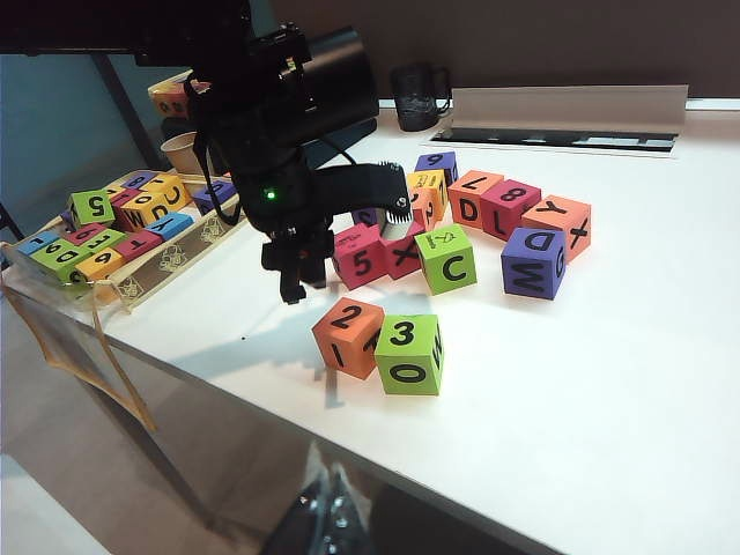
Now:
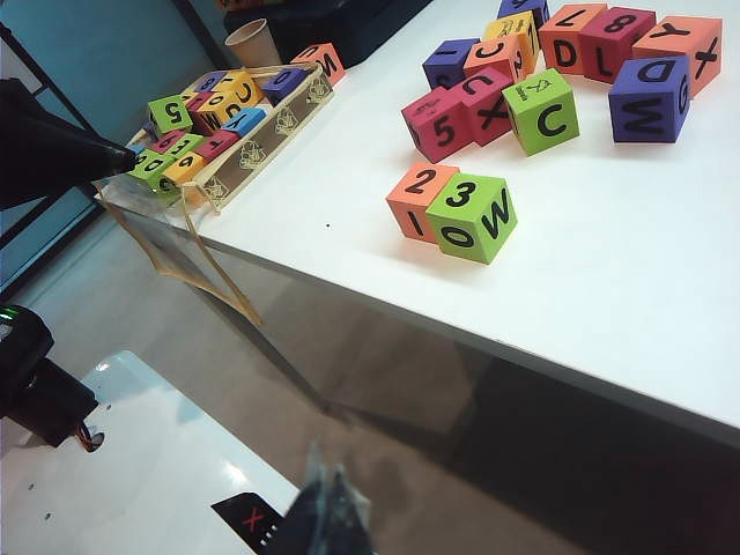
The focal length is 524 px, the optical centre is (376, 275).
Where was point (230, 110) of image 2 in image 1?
[157, 211]
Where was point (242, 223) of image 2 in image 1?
[153, 326]
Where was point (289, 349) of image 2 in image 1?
[177, 453]
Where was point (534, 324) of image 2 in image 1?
[431, 457]
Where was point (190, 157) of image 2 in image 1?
[108, 254]
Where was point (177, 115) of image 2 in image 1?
[100, 208]
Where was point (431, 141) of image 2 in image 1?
[350, 270]
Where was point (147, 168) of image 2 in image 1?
[59, 258]
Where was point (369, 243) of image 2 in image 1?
[283, 361]
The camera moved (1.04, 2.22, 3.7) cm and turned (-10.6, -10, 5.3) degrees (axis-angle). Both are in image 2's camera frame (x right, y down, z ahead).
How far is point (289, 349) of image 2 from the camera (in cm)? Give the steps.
Match in image 1: (177, 453)
Lens distortion: small
Without the rotation = (177, 453) rotated by (10.6, 10, -5.3) degrees = (294, 356)
Shift in y = 356 - 349 = 7 px, too small to triangulate
Depth by eye ≈ 156.4 cm
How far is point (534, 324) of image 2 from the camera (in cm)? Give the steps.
Match in image 1: (431, 457)
Lens distortion: small
Without the rotation = (431, 457) rotated by (10.6, 10, -5.3) degrees = (534, 348)
Shift in y = 348 - 324 = 24 px
Pixels from centre = 348 - 275 = 73 px
Depth = (focal length * move down - pixels from centre * move ahead) / shift = (524 * 2.22 - 73 * 3.7) / 24 = (1163.28 - 270.1) / 24 = 893.18 / 24 = 37.2 cm
